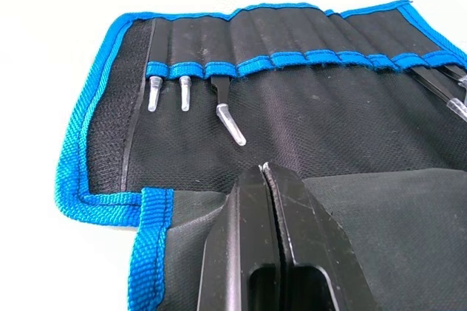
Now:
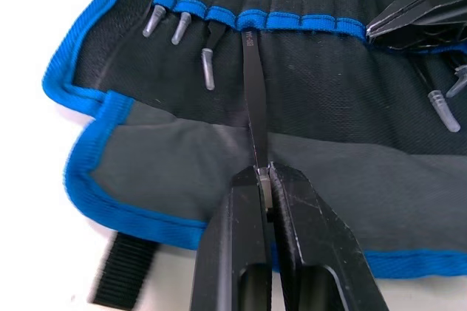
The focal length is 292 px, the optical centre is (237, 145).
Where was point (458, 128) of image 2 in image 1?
out of view
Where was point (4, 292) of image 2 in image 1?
out of view
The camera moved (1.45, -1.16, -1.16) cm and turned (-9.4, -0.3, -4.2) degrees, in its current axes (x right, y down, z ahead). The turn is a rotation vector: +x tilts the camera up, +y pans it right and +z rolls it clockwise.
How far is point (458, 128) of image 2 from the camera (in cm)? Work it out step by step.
Same point in image 1: out of view, so can't triangulate
Estimated depth ~ 13.3 cm
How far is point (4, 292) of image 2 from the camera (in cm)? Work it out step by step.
Same point in image 1: out of view, so can't triangulate
Estimated depth ~ 8.9 cm
